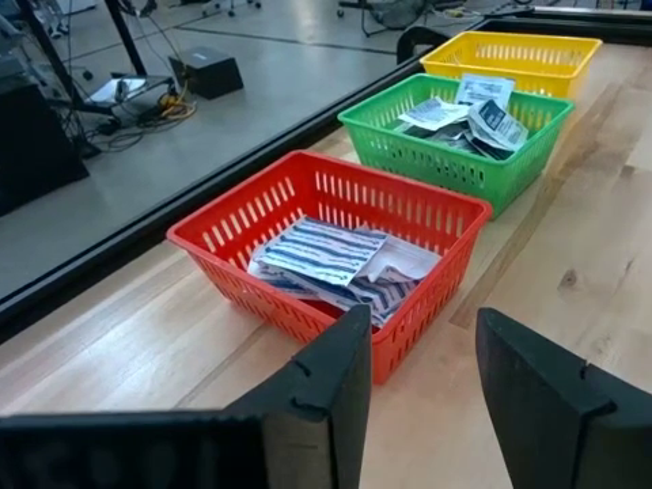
Prompt: Looking at the image, how far left or right of the fingertips is the green basket at [489, 178], in centimeters?
Response: right 5.9 centimeters

Prompt: Approach-axis distance from fingertips to the red basket at [326, 189], please. Answer in centimeters.
Response: 20.9 centimeters

Prompt: Quick check: fingertips to the green basket at [489, 178], along the approach axis, how far, in centimeters?
Response: 20.2 centimeters

Prompt: How far left/right must the TCP travel to sit in line with the red basket at [326, 189], in centimeters?
Response: left 5.3 centimeters

